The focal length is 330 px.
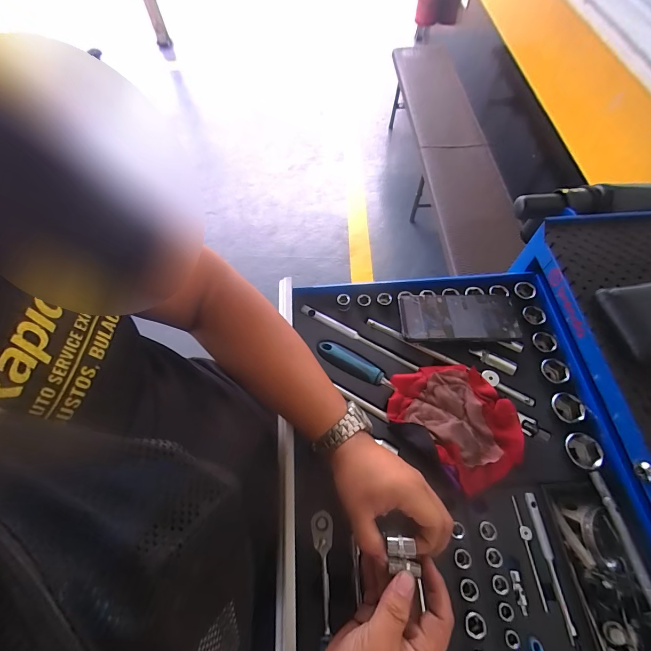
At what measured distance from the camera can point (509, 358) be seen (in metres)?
0.475

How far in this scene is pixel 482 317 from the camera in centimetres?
47.9

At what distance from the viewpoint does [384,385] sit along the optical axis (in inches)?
18.12

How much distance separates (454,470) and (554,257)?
0.318 metres

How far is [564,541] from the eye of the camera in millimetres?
367

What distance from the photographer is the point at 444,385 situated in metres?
0.441

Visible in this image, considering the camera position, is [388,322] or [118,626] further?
[388,322]

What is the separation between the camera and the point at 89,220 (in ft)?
0.972

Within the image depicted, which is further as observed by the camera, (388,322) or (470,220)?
(470,220)

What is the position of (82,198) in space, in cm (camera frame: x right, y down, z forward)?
(-21.0, -10.9, 28.9)

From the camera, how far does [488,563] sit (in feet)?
1.169

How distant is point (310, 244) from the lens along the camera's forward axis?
1782 mm

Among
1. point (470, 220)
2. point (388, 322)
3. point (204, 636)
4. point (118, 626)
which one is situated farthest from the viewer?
point (470, 220)

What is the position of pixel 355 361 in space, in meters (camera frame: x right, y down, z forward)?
(0.043, 0.051, 0.477)

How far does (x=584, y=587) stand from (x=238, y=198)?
2082mm

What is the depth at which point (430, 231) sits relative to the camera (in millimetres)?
1691

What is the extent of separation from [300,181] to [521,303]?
181.9 cm

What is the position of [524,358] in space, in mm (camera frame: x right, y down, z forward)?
(281, 46, 472)

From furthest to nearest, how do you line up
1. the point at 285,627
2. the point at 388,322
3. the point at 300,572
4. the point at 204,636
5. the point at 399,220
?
the point at 399,220
the point at 388,322
the point at 300,572
the point at 285,627
the point at 204,636

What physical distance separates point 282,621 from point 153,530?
0.239m

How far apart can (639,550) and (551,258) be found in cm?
34.8

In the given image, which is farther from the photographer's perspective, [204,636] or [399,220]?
[399,220]

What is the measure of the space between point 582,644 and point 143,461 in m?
0.456
